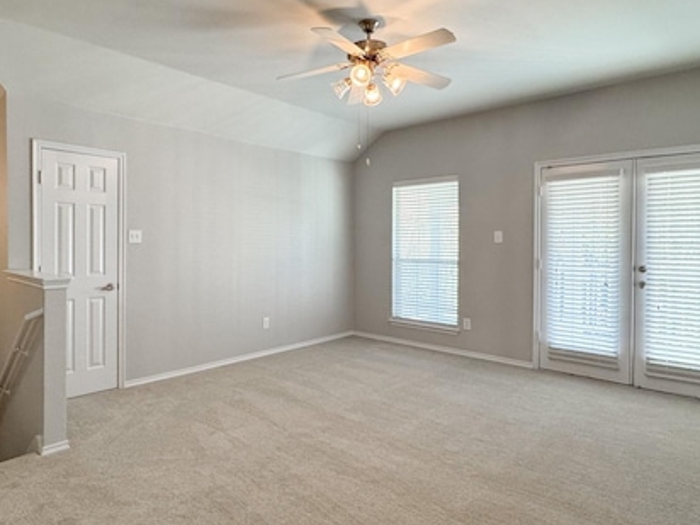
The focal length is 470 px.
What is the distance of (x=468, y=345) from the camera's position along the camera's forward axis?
583 centimetres

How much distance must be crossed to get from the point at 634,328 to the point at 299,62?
152 inches

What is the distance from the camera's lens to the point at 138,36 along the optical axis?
10.9 feet

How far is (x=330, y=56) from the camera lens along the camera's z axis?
379 cm

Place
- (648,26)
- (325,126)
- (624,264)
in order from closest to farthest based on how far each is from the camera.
(648,26)
(624,264)
(325,126)

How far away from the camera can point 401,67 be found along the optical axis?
321cm

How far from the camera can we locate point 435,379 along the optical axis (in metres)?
4.82

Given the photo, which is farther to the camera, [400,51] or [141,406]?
[141,406]

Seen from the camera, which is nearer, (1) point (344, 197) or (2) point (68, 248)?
(2) point (68, 248)

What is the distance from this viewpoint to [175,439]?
10.5ft

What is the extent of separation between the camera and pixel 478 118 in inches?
225

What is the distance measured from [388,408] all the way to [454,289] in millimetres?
2383

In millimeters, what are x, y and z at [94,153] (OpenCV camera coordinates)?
(-2326, -987, 4078)

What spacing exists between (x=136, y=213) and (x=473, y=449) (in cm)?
355

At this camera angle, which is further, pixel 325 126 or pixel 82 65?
pixel 325 126

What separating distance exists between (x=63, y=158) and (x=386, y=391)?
11.6ft

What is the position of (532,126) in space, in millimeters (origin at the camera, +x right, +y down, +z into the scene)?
(1908, -1449, 5328)

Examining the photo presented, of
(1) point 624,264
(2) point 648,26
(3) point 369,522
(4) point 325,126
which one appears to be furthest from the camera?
(4) point 325,126

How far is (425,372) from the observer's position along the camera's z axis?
505cm

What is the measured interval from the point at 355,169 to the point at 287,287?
83.7 inches

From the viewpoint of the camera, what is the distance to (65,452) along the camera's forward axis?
2899 millimetres

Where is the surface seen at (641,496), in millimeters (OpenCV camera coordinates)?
(1558, 1273, 2750)

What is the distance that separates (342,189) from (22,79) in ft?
13.5
